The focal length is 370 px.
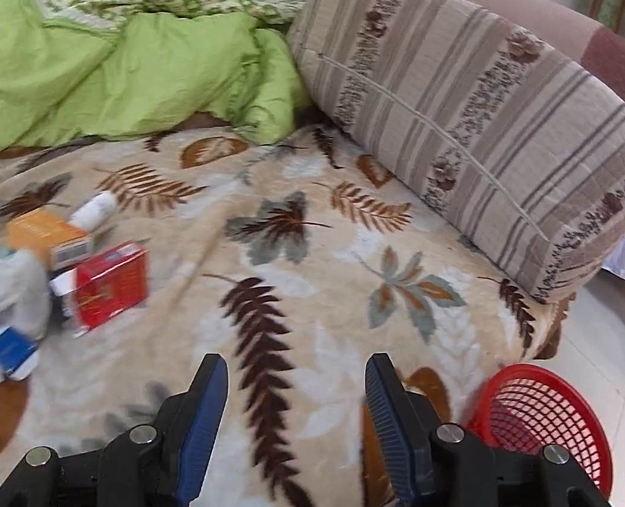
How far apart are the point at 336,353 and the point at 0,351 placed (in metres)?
0.278

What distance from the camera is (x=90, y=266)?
25.7 cm

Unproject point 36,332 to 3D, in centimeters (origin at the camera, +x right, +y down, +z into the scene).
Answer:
(-20.5, 5.7, 21.3)

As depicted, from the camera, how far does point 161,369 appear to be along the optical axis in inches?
10.13

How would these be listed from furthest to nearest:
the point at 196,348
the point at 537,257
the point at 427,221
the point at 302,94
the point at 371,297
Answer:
the point at 302,94
the point at 427,221
the point at 537,257
the point at 371,297
the point at 196,348

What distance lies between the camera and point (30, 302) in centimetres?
20.7

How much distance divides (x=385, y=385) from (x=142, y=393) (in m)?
0.208

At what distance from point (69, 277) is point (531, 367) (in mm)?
472

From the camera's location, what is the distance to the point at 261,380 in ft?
0.902

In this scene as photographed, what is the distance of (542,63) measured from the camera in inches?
16.12

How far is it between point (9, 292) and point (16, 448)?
0.363 ft

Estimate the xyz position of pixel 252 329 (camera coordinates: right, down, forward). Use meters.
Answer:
(-0.052, 0.067, 0.317)

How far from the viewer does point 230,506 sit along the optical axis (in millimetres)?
193

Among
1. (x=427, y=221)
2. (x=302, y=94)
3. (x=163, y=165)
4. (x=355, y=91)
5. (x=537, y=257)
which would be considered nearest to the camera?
(x=537, y=257)

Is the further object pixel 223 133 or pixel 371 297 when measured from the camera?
pixel 223 133

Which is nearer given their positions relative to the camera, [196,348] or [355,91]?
[196,348]

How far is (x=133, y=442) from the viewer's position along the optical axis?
69 millimetres

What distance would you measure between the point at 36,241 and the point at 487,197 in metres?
0.574

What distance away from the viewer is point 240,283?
368mm

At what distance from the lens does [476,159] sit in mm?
519

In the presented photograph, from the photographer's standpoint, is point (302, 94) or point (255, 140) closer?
point (255, 140)

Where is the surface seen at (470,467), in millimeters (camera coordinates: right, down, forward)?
(34, 45, 63)

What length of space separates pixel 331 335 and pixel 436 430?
0.852 feet
